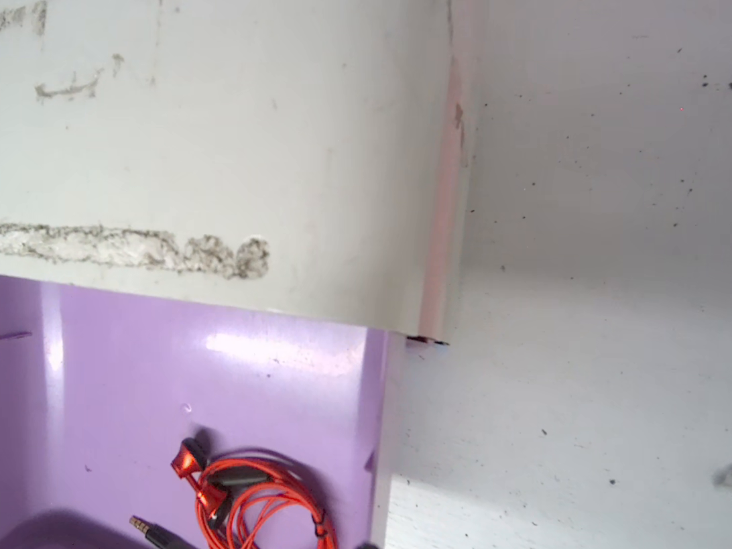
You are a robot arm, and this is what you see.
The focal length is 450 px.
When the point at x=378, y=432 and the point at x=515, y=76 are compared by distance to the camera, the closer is the point at x=378, y=432.
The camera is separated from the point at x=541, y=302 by 30.9 centimetres.
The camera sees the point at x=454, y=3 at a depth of 14.7 centimetres.
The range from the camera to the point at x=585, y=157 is 32.0 centimetres.
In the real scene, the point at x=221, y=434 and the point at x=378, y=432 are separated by 10.0 centimetres, point to point.
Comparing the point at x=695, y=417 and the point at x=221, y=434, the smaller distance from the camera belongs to the point at x=221, y=434.
